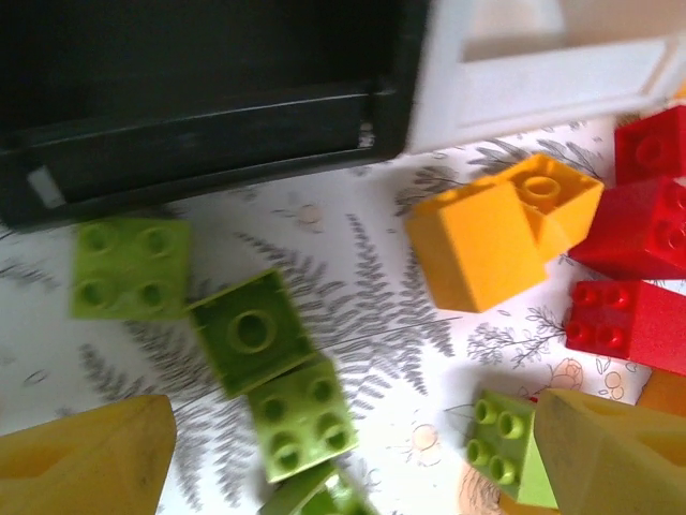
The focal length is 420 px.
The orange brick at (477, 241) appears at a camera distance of six inches.
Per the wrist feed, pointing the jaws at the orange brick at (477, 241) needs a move up.
